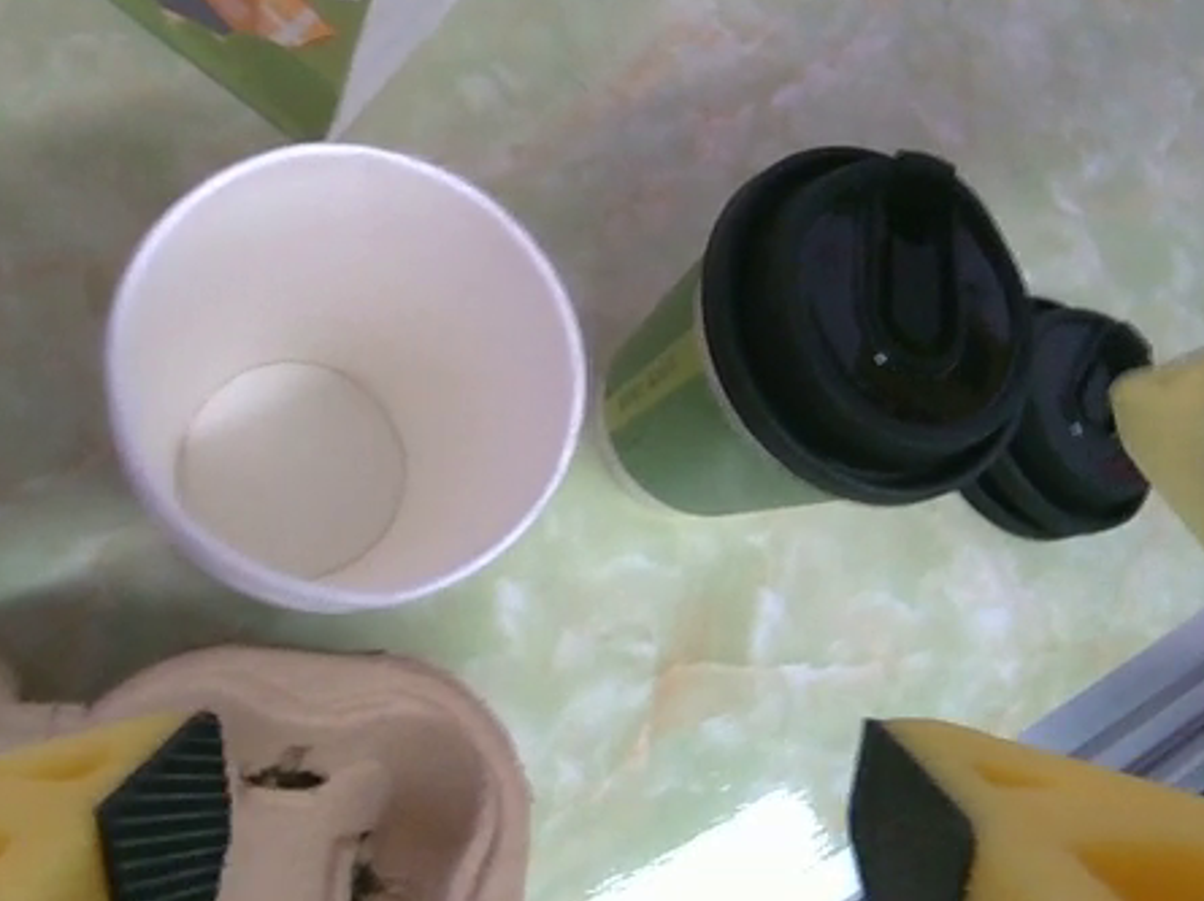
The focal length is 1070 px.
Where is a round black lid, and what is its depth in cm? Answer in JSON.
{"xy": [1061, 480], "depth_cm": 36.3}
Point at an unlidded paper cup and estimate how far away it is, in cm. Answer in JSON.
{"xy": [347, 363], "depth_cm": 29.7}
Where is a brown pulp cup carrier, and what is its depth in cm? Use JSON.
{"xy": [372, 896], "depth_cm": 26.4}
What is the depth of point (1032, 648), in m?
0.377
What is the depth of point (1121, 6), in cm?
49.5
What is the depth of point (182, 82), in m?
0.337
